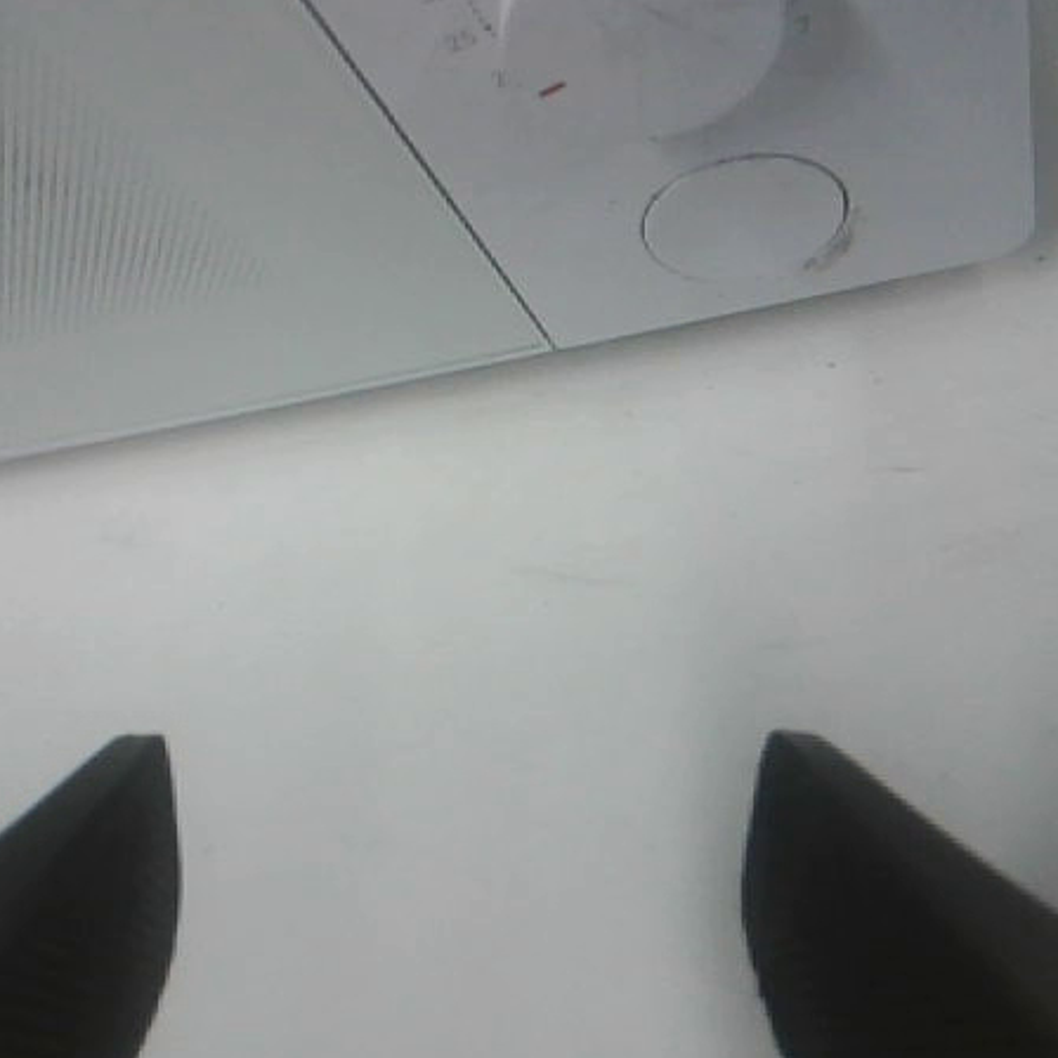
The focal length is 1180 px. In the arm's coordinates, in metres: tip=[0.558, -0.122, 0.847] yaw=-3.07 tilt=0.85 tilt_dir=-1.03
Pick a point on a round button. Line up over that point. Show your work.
Round button: at (747, 218)
Where the gripper would land: (715, 887)
Gap right in the picture ≈ 0.024 m
Gap up in the picture ≈ 0.111 m
Picture right, in the arm's axes = (cos(yaw), sin(yaw)) = (cos(-3.07), sin(-3.07)) = (-0.997, -0.072)
Picture up, in the arm's axes = (-sin(yaw), cos(yaw)) = (0.072, -0.997)
Move = gap right × picture right + gap up × picture up = 0.024 × (-0.997, -0.072) + 0.111 × (0.072, -0.997) = (-0.016, -0.112) m
Goal = tip + move = (0.558, -0.122) + (-0.016, -0.112) = (0.542, -0.234) m
Distance to move = √((-0.016)² + (-0.112)²) = 0.113 m
Lined up to begin with (within 0.02 m)? 0.113 ≥ 0.02, so no
